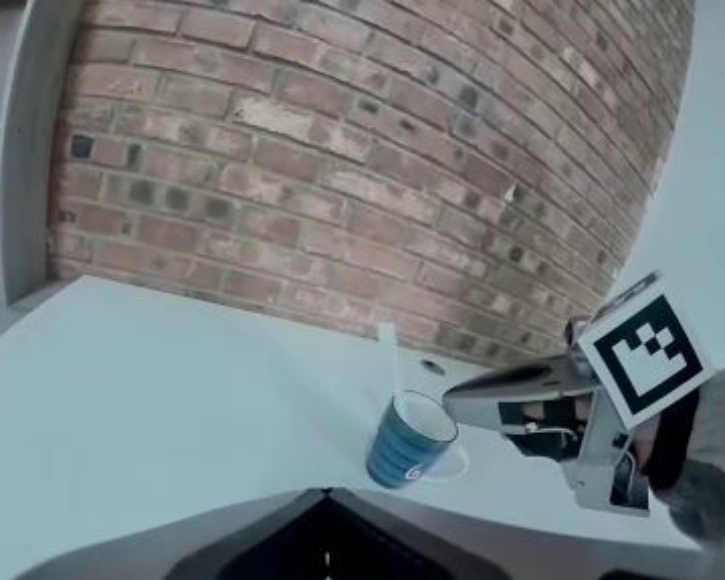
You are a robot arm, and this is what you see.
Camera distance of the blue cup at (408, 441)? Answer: 0.259 metres
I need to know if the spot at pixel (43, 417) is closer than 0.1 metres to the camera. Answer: nope
